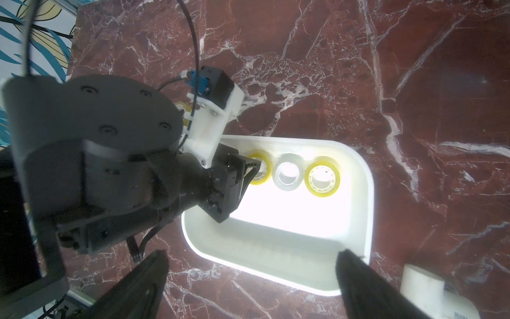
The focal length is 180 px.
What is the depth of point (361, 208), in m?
0.20
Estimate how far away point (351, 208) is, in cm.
24.8
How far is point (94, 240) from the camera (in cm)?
12.1
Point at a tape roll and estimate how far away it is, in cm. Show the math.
Position in the image: (321, 174)
Edge pixels: (305, 183), (338, 171)
Apparent size = √((338 - 305)² + (183 - 171)²) = 35 px
Real size ≈ 4.8 cm
Depth = focal length · real size / apparent size = 180 · 4.8 / 35 = 24.7 cm
